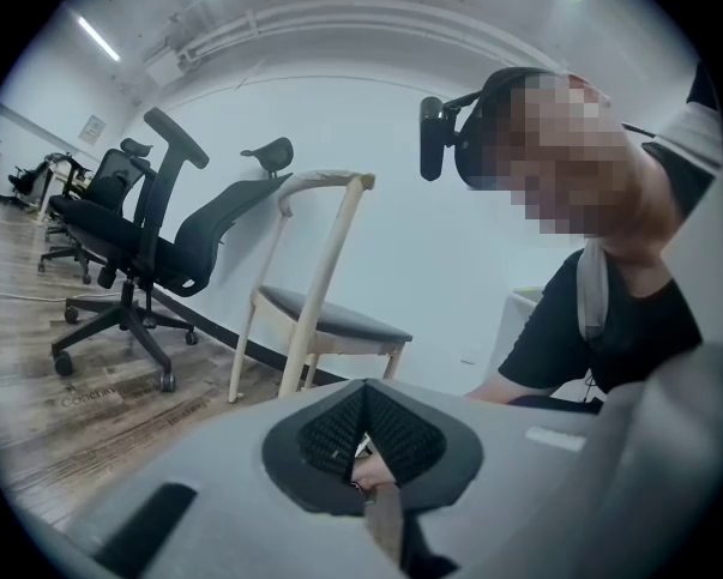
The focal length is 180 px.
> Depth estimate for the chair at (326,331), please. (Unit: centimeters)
About 29 cm from the camera.
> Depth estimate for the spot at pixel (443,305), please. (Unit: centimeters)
About 84 cm from the camera.
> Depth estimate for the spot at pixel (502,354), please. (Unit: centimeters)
About 82 cm from the camera.
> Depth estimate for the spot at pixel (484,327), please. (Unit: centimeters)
About 83 cm from the camera.
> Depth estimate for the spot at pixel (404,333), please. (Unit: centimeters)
About 47 cm from the camera.
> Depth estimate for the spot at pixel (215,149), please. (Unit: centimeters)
About 98 cm from the camera.
